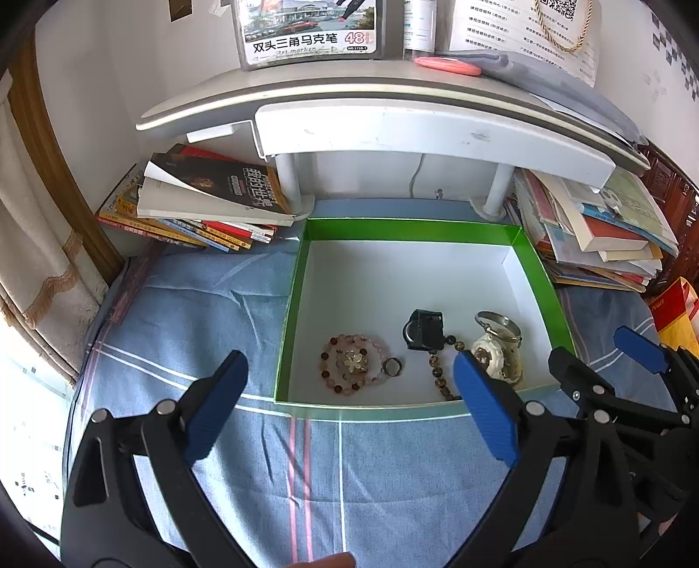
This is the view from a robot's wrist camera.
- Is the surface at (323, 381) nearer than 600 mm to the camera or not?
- yes
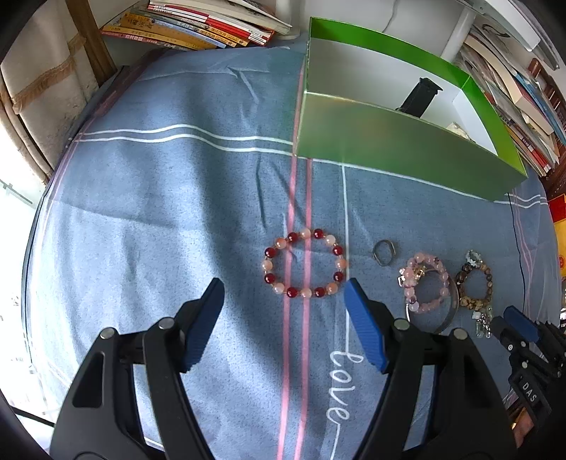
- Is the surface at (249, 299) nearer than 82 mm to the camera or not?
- no
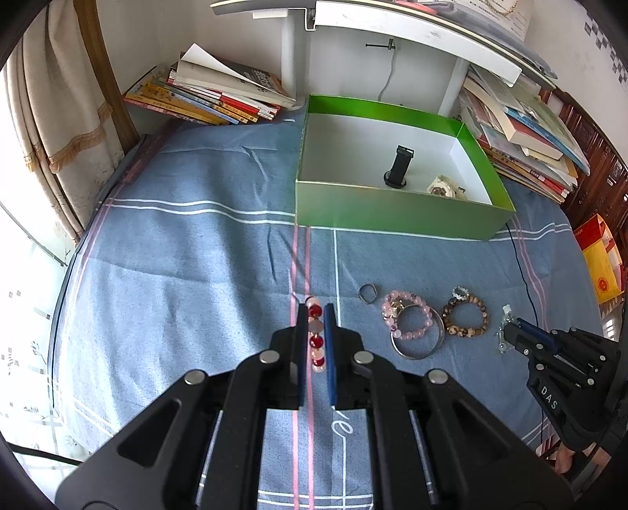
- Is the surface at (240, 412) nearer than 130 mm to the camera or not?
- yes
